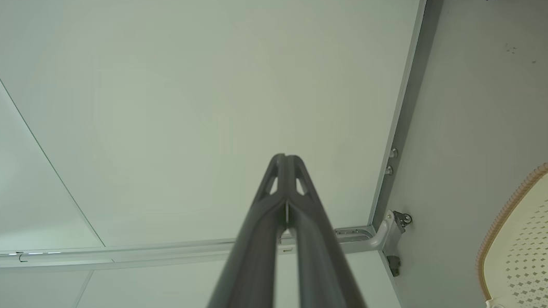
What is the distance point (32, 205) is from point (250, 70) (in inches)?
39.04

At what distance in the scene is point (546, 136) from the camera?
0.435 metres

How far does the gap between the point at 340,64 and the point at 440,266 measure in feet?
2.274

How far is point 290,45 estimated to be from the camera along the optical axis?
689mm

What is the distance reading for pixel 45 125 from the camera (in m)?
0.776

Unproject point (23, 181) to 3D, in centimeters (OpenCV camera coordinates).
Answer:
(-89.8, 10.1, 89.6)

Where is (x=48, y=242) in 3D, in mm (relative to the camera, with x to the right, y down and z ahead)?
(-968, 382, 1091)

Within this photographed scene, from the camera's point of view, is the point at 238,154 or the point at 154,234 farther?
the point at 154,234

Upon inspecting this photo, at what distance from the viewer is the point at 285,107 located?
797 millimetres

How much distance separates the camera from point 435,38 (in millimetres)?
697

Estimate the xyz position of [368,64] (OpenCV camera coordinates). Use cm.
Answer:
(27.7, -26.3, 73.0)

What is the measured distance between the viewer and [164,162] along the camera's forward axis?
0.887 m

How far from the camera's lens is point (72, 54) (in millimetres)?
666

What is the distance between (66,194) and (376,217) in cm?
125.0

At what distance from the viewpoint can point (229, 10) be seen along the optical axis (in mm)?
633

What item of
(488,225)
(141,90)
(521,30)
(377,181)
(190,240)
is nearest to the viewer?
(521,30)

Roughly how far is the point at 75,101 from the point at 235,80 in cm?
47.9

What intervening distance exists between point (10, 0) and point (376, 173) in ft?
3.963

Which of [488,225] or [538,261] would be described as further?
[488,225]

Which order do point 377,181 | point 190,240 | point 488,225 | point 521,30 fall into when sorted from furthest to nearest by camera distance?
point 190,240, point 377,181, point 488,225, point 521,30

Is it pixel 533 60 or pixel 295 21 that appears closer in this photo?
pixel 533 60

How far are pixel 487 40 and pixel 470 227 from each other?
1.508 ft

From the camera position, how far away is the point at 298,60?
71.4 centimetres
